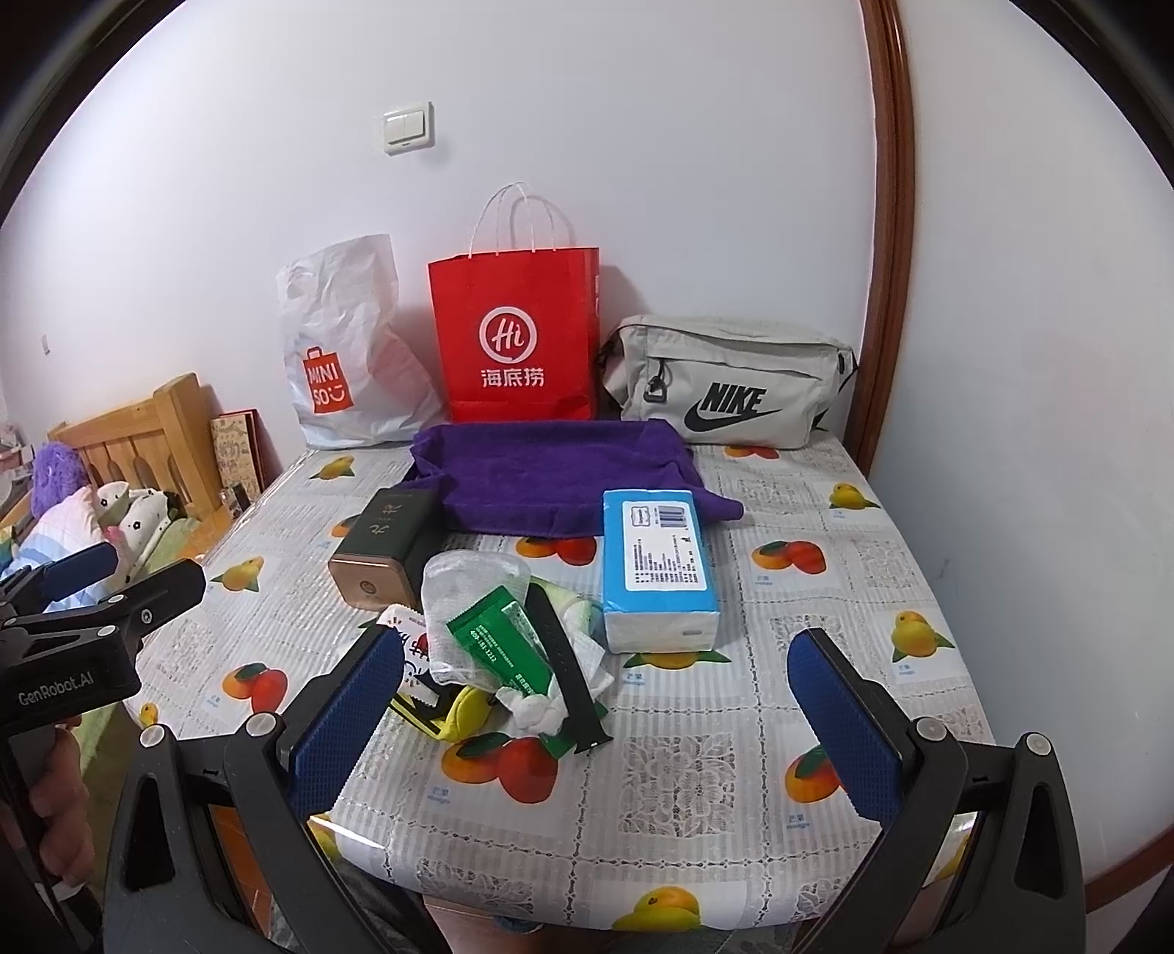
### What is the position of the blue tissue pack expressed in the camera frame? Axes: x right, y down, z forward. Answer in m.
[0.049, 0.054, 0.363]

